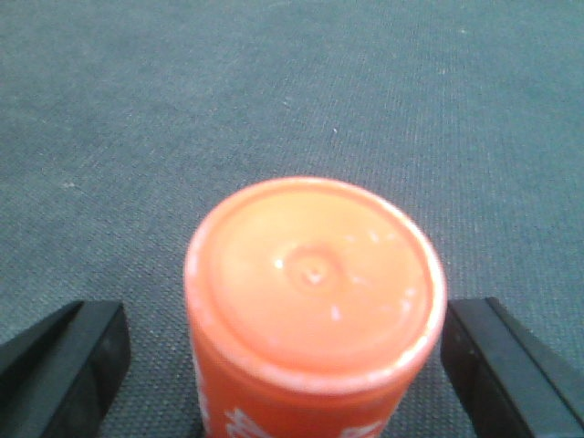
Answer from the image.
**Question:** sideways offset the upright orange cylinder at (315, 284) vs gripper
Answer in a sentence.
**Answer:** The sideways correction needed to align the end effector with the upright orange cylinder at (315, 284) is 0.004 m to the right.

**Question:** What vertical jog, in the gripper frame, puts the fingertips in line with the upright orange cylinder at (315, 284)? Answer in a sentence.
**Answer:** In end-effector coordinates, the vertical delta from the gripper's pointing axis to the upright orange cylinder at (315, 284) is 0.030 m up.

